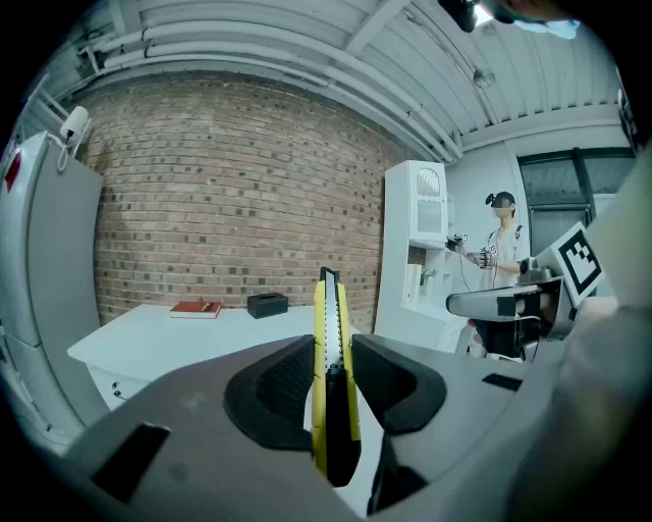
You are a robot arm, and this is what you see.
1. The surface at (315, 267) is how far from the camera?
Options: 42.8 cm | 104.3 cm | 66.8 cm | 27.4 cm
104.3 cm
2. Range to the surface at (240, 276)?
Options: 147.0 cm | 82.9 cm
82.9 cm
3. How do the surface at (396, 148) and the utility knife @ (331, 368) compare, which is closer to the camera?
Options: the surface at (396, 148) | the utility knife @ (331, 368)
the utility knife @ (331, 368)
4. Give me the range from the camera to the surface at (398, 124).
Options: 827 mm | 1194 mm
1194 mm
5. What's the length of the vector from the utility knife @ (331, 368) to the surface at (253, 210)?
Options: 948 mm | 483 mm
948 mm
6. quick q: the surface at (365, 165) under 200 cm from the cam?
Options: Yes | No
Yes
